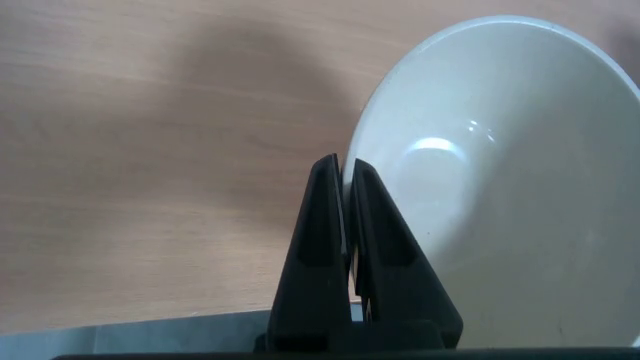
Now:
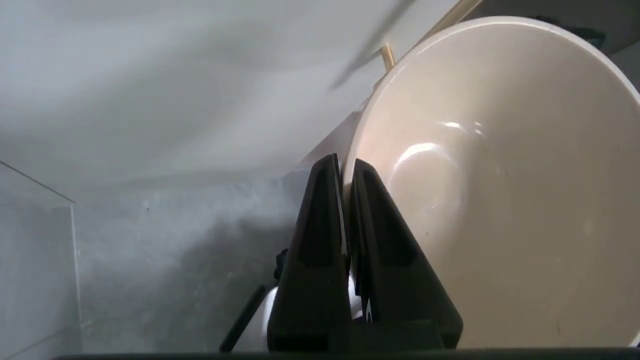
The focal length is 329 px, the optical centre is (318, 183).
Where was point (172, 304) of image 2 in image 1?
out of view
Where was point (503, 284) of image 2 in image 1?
out of view
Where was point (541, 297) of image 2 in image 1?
out of view
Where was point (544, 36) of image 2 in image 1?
moved
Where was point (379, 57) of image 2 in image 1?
hidden
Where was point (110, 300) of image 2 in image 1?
out of view
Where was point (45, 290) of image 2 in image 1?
out of view
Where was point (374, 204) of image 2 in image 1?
on the gripper
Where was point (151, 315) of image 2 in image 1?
out of view
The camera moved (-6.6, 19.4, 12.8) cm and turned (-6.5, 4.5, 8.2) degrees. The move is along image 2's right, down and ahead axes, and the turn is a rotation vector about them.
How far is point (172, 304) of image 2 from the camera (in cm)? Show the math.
In image 1: out of view, so can't triangulate
Depth by eye ≈ 67.8 cm
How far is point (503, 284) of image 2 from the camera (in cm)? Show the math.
In image 1: out of view, so can't triangulate
Depth by eye ≈ 16.2 cm
